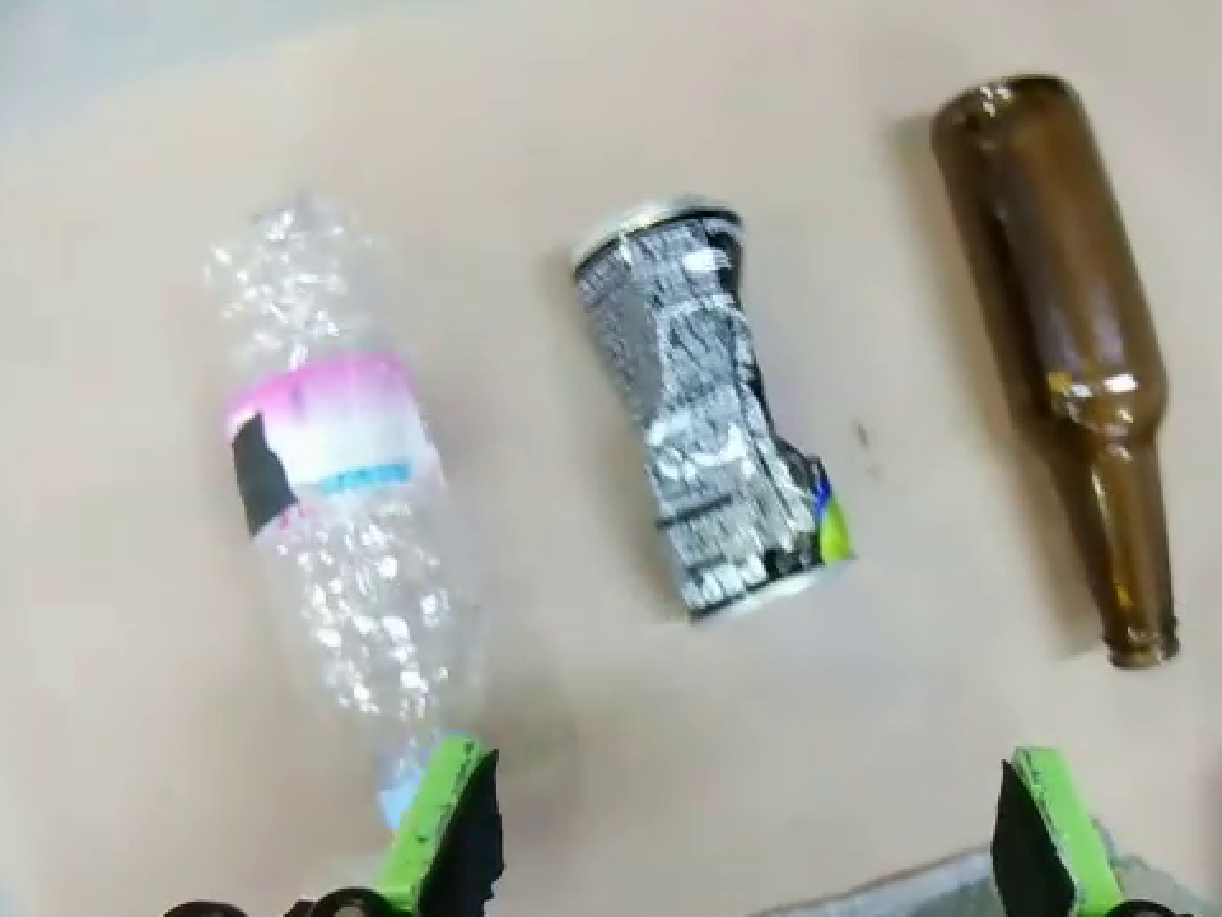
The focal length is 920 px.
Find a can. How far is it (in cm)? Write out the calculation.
Position in the image: (749, 518)
Opposite edges: (641, 208), (775, 595)
Span in pixels = sqrt((775 - 641)^2 + (595 - 208)^2) = 410 px
Physical span: about 10.7 cm
Distance = focal length * physical span / span in pixels = 920 * 10.7 / 410 = 24.0 cm
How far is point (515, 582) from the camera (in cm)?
27.2
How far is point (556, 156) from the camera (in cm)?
27.4
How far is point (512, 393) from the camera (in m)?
0.27
